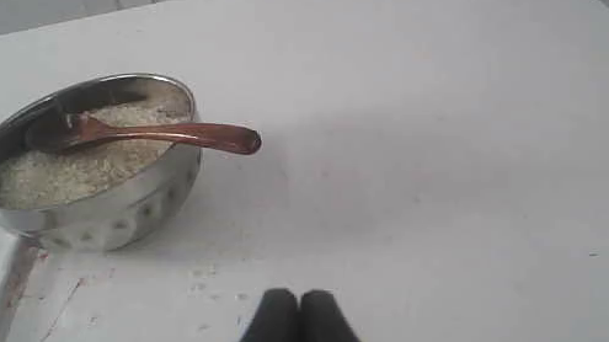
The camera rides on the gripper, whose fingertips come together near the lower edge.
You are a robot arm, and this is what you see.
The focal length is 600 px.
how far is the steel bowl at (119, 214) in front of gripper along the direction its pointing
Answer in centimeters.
22.2 cm

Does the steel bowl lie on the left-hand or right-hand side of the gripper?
left

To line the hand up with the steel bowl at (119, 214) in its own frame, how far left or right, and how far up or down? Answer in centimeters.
left: 9.7 cm, then down: 7.5 cm

